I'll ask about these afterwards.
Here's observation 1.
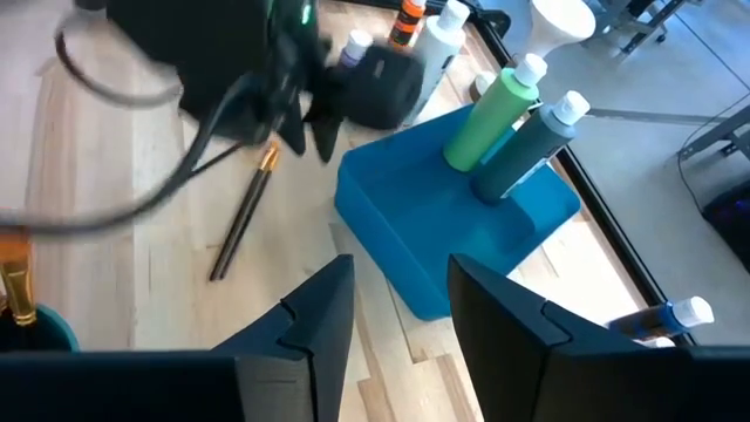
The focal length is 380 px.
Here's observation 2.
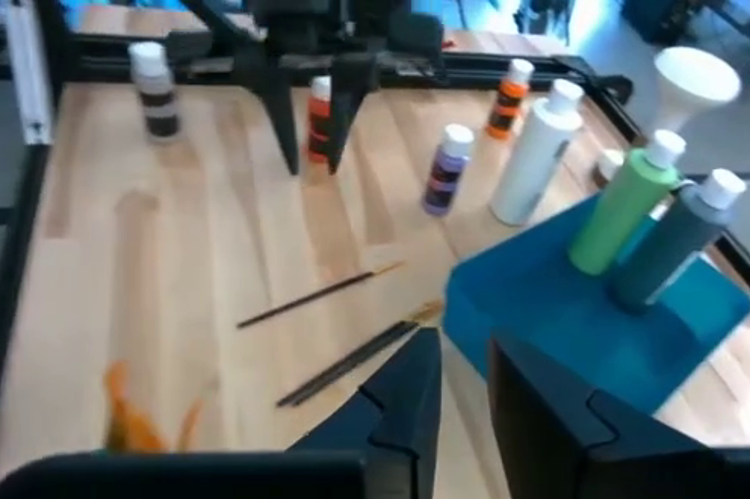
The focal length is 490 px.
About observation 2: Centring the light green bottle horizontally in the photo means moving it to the left.
